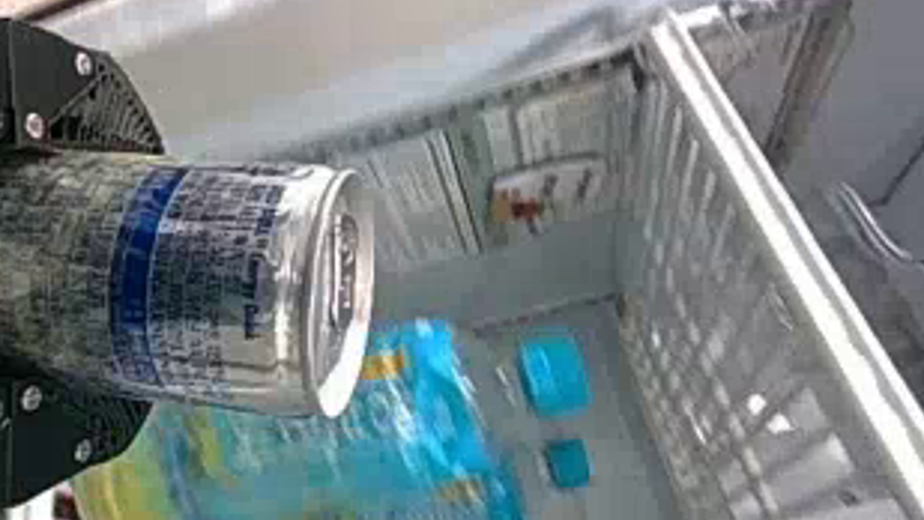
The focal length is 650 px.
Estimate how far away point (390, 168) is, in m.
0.325
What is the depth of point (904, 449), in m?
0.175
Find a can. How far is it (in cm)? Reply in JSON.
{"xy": [165, 279], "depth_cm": 12.0}
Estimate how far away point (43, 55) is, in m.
0.132
